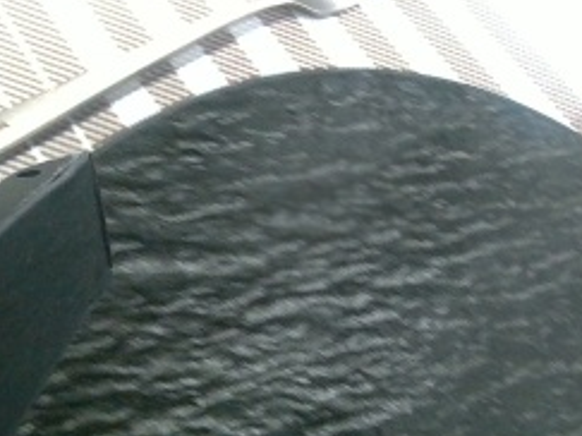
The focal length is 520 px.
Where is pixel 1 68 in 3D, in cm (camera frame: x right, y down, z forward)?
(-8.6, -4.5, 16.1)

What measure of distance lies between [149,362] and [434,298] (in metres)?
0.074

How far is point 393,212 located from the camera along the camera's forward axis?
5.57 inches

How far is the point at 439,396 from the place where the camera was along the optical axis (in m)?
0.128

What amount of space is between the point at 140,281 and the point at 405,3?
128 millimetres

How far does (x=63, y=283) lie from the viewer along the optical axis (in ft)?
0.258

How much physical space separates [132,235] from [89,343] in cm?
2.7

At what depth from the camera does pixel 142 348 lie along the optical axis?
12.7 cm

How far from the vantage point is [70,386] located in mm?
121

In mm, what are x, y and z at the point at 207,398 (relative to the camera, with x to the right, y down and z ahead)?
(-20, 43, 125)

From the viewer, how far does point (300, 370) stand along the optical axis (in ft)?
0.424

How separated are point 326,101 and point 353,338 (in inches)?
2.52

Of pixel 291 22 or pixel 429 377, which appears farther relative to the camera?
pixel 291 22

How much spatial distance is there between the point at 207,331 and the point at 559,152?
109mm

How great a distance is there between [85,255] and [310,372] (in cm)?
6.7

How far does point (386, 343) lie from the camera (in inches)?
5.21

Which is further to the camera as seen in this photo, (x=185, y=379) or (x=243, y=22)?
(x=243, y=22)

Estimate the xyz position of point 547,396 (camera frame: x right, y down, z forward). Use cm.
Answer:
(6.6, 4.6, 12.8)

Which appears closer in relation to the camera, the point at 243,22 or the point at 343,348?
the point at 343,348

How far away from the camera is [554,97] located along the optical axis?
0.561ft

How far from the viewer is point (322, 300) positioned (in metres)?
0.135
